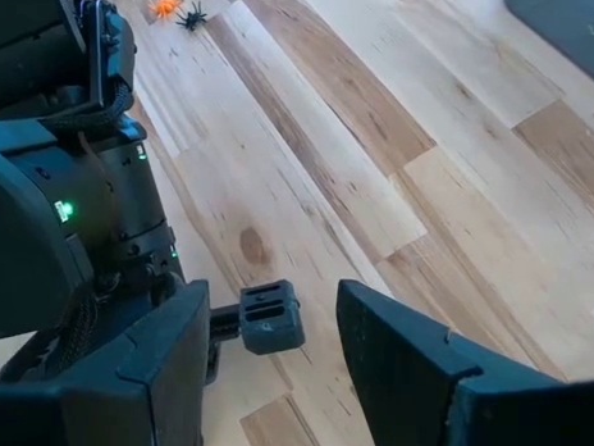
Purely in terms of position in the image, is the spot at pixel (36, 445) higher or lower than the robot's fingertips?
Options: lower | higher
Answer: lower
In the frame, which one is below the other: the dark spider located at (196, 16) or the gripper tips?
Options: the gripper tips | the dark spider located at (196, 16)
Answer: the gripper tips
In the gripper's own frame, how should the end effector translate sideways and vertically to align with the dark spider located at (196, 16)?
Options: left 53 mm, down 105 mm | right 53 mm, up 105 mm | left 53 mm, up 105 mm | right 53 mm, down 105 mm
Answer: left 53 mm, up 105 mm
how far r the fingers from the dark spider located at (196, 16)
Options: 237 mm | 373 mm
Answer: 373 mm
